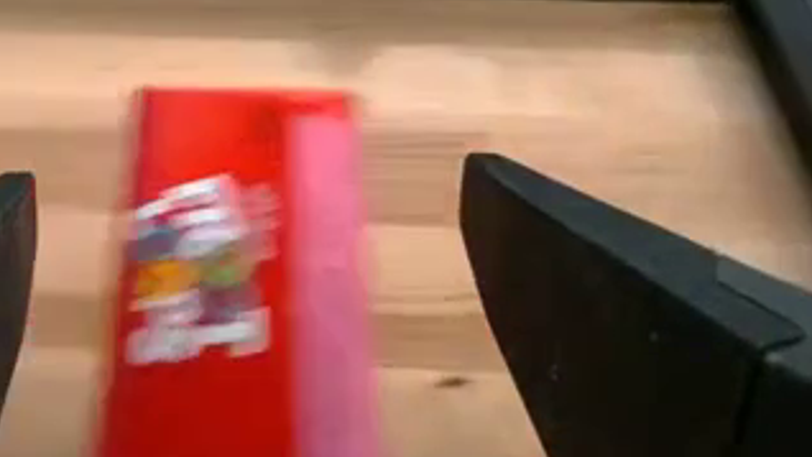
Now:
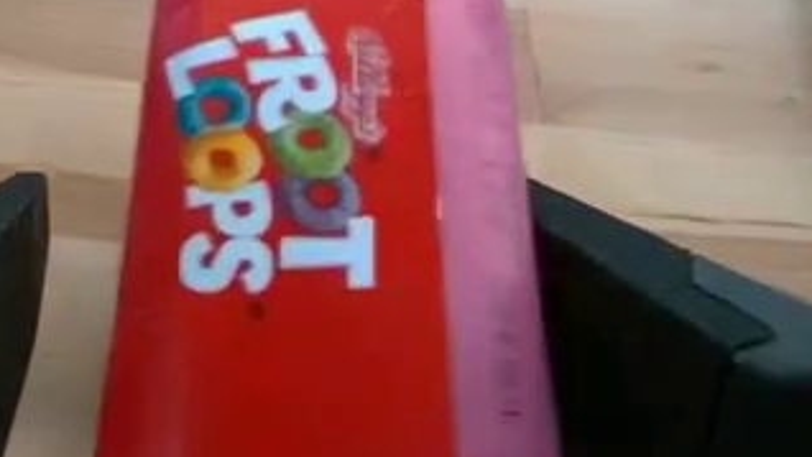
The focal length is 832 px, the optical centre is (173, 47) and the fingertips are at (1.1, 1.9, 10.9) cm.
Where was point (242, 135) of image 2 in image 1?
[176, 261]
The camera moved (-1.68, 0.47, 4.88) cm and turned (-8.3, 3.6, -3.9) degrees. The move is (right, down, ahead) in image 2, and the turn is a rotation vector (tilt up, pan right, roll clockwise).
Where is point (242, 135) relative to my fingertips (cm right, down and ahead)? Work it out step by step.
Same point in image 1: (176, 261)
Lens distortion: small
Without the rotation = (176, 261) rotated by (8.3, -3.6, 3.9) degrees = (114, 135)
Shift in x = 114 - 242 = -128 px
Pixels from centre = 114 - 173 = -59 px
Depth = (focal length * move right - pixels from centre * move ahead) / shift = (832 * (-1.68) - (-59) * 4.88) / (-128) = (-1397.76 - (-287.92)) / (-128) = -1109.84 / (-128) = 8.7 cm
Right of the camera = (x - centre x) * depth / focal length = (242 - 173) * 8.7 / 832 = 0.7 cm
Down from the camera = (y - centre y) * depth / focal length = (135 - 47) * 8.7 / 832 = 0.9 cm
Offset = (right, down, depth) - fingertips = (0.7, 0.9, 8.7) - (1.1, 1.9, 10.9) = (-0.4, -1.0, -2.2) cm
Between the fingers? maybe
